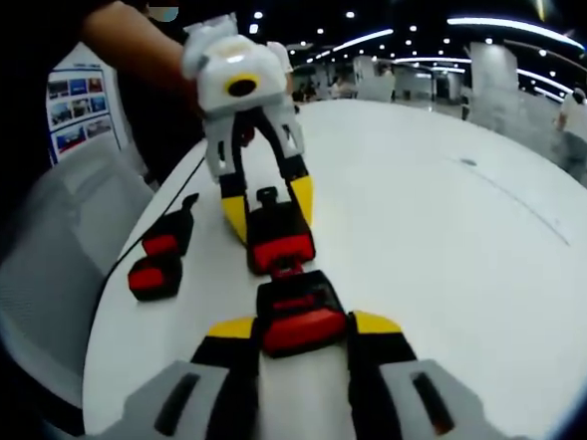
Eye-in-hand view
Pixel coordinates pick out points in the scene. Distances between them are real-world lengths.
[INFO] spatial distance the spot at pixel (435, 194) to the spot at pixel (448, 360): 0.208 meters.
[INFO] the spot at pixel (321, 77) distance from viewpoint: 5.017 meters.
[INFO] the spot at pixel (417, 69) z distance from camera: 3.678 meters.
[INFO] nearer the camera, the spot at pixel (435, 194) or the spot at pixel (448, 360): The spot at pixel (448, 360).
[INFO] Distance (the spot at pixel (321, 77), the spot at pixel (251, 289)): 6.457 meters.
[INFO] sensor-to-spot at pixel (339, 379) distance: 0.094 meters.
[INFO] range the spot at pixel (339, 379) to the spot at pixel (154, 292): 0.159 meters.
